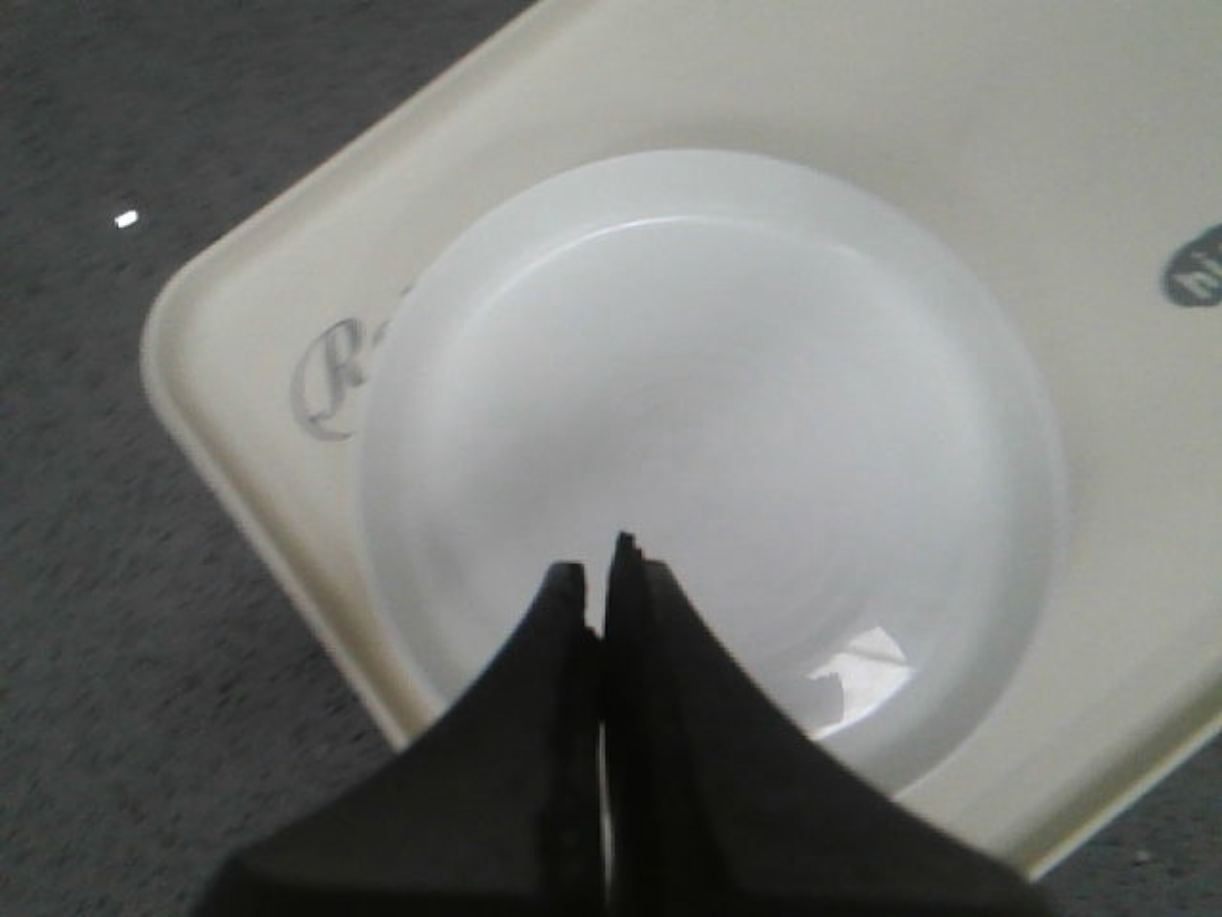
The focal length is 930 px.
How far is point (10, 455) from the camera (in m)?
0.277
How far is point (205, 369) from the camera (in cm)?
27.4
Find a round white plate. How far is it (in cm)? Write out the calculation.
Pixel: (707, 352)
Opposite edges: (371, 391), (1063, 516)
Span in pixels = sqrt((1063 - 371)^2 + (516 - 391)^2) = 703 px
Real span: about 18.0 cm
Depth = focal length * real span / span in pixels = 930 * 18.0 / 703 = 23.8 cm
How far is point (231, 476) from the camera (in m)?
0.262
